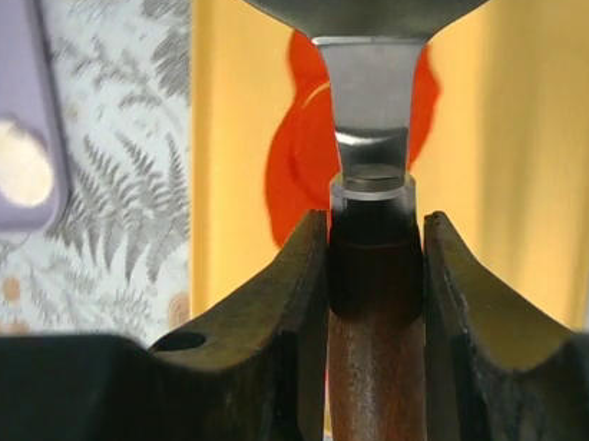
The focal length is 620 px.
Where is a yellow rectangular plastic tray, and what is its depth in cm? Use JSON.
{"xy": [525, 60], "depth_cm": 27.9}
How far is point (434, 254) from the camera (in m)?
0.112
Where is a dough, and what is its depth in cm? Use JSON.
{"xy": [19, 161], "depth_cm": 42.3}
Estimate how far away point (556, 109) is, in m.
0.276
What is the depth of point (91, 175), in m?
0.408
